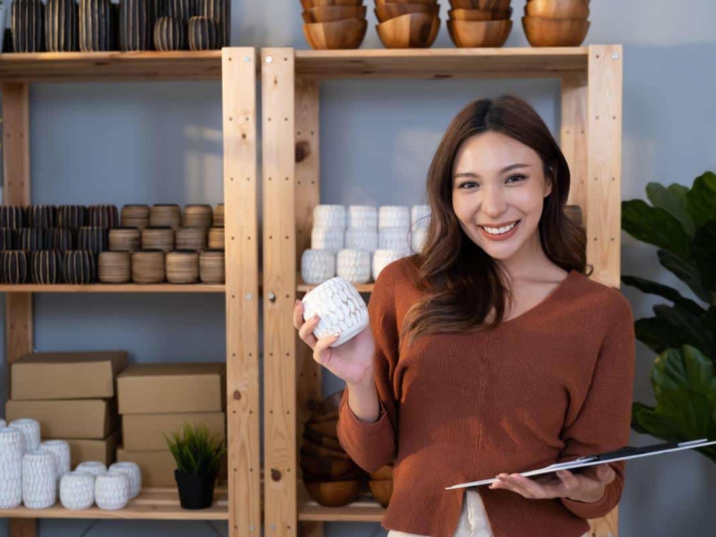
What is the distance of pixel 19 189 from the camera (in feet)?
9.54

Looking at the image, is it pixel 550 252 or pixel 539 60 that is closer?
pixel 550 252

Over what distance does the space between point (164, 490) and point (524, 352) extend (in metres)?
1.59

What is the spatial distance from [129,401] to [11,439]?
12.9 inches

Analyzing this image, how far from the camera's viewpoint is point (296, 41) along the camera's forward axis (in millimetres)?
2854

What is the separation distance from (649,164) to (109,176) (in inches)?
66.4

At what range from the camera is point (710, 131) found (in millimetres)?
2821

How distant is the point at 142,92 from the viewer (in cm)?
292

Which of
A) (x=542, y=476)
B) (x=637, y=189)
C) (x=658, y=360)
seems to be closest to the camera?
(x=542, y=476)

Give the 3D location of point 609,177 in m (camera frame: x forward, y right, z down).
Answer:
(2.29, 0.63, -0.23)

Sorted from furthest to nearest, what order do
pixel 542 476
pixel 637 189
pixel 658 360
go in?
pixel 637 189
pixel 658 360
pixel 542 476

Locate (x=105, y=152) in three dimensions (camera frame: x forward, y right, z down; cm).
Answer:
(293, -80, -37)

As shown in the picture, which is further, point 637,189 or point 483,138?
point 637,189

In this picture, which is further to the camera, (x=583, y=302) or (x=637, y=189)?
(x=637, y=189)

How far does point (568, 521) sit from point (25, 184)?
2.13m

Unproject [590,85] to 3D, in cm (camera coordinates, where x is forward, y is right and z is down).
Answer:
(228, 58, -45)

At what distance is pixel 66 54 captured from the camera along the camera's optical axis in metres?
2.44

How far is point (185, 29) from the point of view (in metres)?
2.45

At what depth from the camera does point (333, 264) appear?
8.09 ft

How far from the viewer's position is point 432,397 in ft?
4.60

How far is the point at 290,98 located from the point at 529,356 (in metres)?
1.21

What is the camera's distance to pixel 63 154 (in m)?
2.95

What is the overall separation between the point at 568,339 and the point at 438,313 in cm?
20
